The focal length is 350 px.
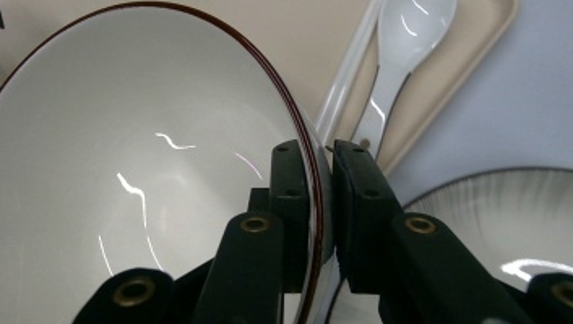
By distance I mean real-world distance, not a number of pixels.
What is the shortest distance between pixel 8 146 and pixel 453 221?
8.20 inches

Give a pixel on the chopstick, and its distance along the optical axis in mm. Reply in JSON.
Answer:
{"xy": [357, 52], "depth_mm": 224}

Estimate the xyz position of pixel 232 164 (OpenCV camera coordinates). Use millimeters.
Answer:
(-27, 1, 178)

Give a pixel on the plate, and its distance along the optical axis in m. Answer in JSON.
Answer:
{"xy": [513, 224], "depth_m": 0.168}

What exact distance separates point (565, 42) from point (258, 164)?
0.630 ft

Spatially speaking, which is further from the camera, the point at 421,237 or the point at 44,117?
the point at 44,117

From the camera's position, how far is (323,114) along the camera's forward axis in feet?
0.701

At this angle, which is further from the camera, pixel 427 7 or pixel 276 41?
pixel 276 41

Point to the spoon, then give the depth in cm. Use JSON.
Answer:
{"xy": [409, 18], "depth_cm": 21.2}

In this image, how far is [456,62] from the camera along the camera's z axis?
20.9cm

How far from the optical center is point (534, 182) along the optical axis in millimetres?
155

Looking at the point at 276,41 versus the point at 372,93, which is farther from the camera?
the point at 276,41

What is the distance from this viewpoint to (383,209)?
0.076 meters

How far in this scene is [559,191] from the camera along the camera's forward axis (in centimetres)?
15.5

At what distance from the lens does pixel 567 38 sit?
0.203 meters

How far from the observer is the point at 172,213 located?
0.619 ft

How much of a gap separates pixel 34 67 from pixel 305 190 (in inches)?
5.20

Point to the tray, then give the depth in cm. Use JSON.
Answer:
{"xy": [228, 2], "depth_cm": 26.0}

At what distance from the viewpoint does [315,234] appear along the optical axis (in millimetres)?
81

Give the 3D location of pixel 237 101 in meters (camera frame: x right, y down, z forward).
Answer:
(-0.022, -0.027, 0.156)

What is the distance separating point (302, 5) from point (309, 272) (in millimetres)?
215
